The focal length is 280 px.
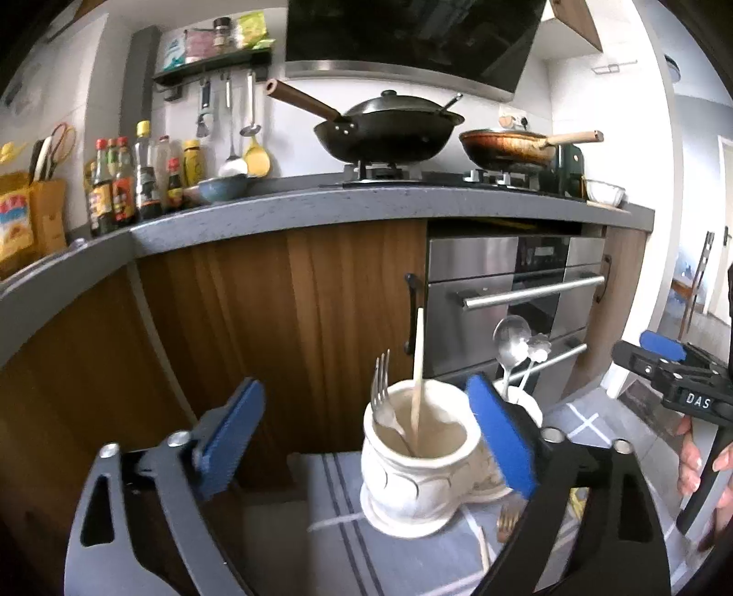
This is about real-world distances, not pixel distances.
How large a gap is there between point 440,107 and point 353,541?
76.7 centimetres

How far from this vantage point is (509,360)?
0.251m

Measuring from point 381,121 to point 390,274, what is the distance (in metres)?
0.328

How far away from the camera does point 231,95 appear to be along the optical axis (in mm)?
629

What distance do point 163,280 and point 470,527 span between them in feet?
1.692

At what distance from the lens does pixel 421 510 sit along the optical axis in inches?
6.65

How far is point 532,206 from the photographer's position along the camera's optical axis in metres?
0.434

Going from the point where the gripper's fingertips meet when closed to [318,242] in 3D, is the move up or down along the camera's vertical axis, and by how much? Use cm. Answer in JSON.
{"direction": "up", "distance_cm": 12.1}

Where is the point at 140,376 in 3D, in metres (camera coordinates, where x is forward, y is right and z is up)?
(0.306, -0.332, -0.108)

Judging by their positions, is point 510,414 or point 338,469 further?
point 338,469

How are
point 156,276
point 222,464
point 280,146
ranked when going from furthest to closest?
point 280,146 > point 156,276 > point 222,464

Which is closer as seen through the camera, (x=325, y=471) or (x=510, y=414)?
(x=510, y=414)

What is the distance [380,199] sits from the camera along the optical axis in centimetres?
36.6

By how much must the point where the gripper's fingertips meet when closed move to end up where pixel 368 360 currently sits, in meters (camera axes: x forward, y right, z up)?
(0.373, 0.003, -0.068)

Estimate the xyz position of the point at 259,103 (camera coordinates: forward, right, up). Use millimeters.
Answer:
(704, -348, 649)

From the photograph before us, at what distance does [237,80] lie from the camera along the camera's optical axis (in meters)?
0.626

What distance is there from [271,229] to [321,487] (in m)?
0.324

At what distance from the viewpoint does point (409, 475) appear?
16.2cm

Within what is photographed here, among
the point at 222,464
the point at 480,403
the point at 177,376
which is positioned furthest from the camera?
the point at 177,376

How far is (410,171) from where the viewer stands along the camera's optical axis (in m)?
0.635

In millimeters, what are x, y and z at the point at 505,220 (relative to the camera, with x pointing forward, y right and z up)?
(578, 322, 191)

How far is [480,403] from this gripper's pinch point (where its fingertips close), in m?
0.056

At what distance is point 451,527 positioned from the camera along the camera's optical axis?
0.711 feet

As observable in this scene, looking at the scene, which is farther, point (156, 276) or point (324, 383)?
point (324, 383)

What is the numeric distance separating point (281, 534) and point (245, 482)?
1.568 feet

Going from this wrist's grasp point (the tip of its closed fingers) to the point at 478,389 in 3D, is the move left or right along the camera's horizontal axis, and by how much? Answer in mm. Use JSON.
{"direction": "right", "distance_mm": 43}

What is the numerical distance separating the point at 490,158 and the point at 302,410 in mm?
807
